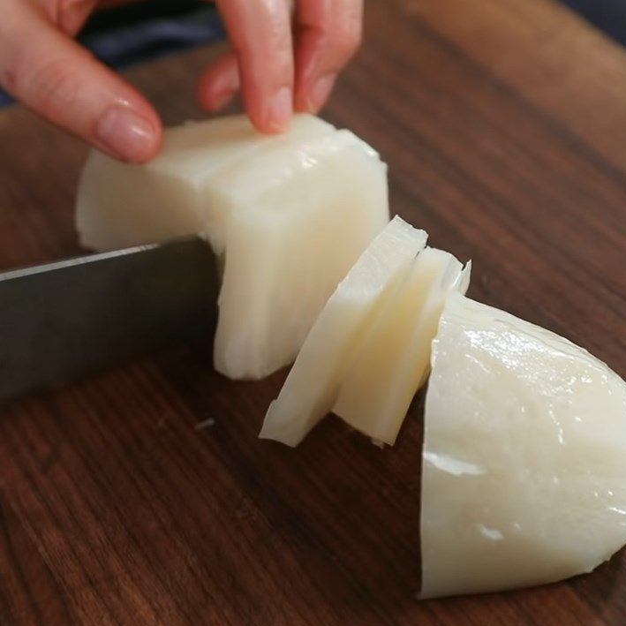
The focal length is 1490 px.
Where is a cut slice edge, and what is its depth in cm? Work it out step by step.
Position in the image: (341, 333)
Edges: (275, 439), (408, 223)
Size in pixels = sqrt((408 - 275)^2 + (439 - 223)^2) = 254 px
Physical size ≈ 6.5 cm
Depth = focal length * physical size / size in pixels = 1490 * 6.5 / 254 = 38.1 cm
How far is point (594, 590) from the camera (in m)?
0.372
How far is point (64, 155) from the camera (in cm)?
49.2
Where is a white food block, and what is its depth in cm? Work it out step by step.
Position in the image: (524, 456)
Edges: (518, 319), (526, 584)
Size in pixels = sqrt((526 - 518)^2 + (584 - 319)^2) = 265 px
Physical size ≈ 6.4 cm
Depth = focal length * physical size / size in pixels = 1490 * 6.4 / 265 = 36.0 cm
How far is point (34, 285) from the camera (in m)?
0.395
